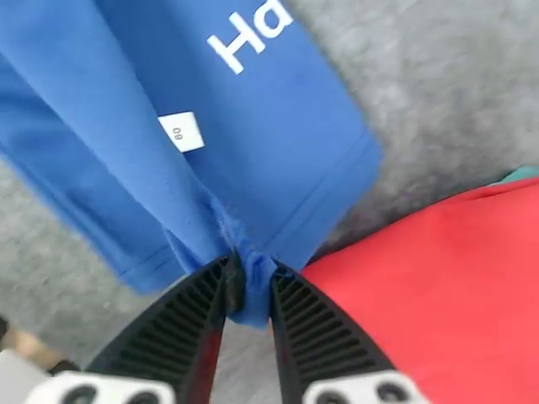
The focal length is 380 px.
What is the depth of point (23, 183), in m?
0.190
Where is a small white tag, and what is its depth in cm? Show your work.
Pixel: (181, 131)
Opposite edges: (175, 114), (188, 150)
Apparent size = sqrt((188 - 175)**2 + (150 - 114)**2) = 38 px
Physical size ~ 1.8 cm
Distance from the camera = focal length * physical size / apparent size = 380 * 1.8 / 38 = 18.0 cm
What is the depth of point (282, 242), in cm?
19.9
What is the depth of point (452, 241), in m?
0.196
